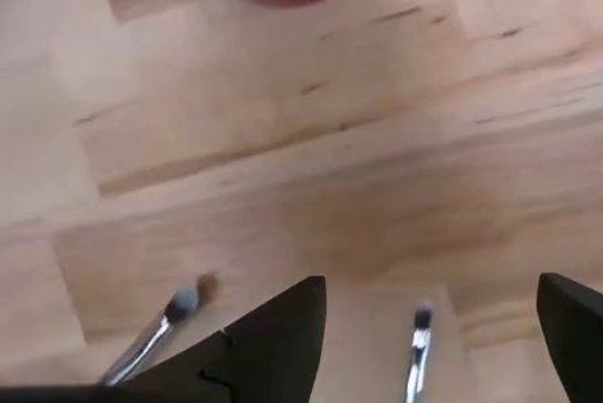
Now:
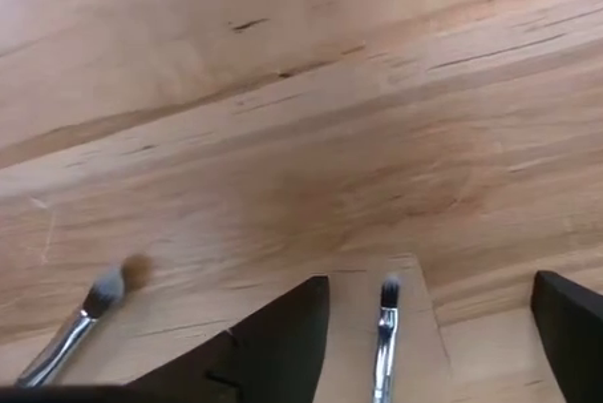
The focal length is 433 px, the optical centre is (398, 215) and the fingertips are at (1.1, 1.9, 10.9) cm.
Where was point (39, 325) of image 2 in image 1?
[123, 330]
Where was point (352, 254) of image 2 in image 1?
[392, 281]
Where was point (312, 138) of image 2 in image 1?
[363, 181]
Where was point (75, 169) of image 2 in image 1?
[167, 201]
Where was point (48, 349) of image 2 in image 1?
[129, 351]
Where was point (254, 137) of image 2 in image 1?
[314, 178]
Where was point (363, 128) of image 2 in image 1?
[406, 174]
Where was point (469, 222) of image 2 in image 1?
[495, 258]
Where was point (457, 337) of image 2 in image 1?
[484, 360]
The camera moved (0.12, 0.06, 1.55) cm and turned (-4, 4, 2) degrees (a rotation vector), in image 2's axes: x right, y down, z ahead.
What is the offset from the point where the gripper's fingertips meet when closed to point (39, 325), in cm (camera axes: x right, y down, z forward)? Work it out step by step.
Match in image 1: (123, 330)
Lens distortion: small
Without the rotation = (123, 330) rotated by (4, -4, -2) degrees = (88, 313)
Parallax in x = 88 - 39 = 49 px
Pixels from centre = 88 - 398 = -310 px
Depth = (focal length * move right - pixels from centre * move ahead) / parallax = (433 * 0.12 - (-310) * 1.55) / 49 = (51.96 - (-480.5)) / 49 = 532.46 / 49 = 10.9 cm
Right of the camera: about -9.2 cm
Down from the camera: about 2.8 cm
Offset = (right, down, depth) - fingertips = (-9.2, 2.8, 10.9) - (1.1, 1.9, 10.9) = (-10.3, 0.9, 0.0) cm
Would closing now pinch that exact spot? no
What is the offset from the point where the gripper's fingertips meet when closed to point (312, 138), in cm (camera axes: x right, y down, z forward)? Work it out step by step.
Match in image 1: (363, 181)
Lens distortion: small
Without the rotation = (363, 181) rotated by (4, -4, -2) degrees = (330, 152)
Parallax in x = 330 - 312 = 18 px
Pixels from centre = 330 - 398 = -68 px
Depth = (focal length * move right - pixels from centre * move ahead) / parallax = (433 * 0.12 - (-68) * 1.55) / 18 = (51.96 - (-105.4)) / 18 = 157.36 / 18 = 8.7 cm
Right of the camera = (x - centre x) * depth / focal length = (312 - 398) * 8.7 / 433 = -1.7 cm
Down from the camera = (y - centre y) * depth / focal length = (138 - 215) * 8.7 / 433 = -1.5 cm
Offset = (right, down, depth) - fingertips = (-1.7, -1.5, 8.7) - (1.1, 1.9, 10.9) = (-2.8, -3.4, -2.2) cm
Would closing now pinch that exact spot? no
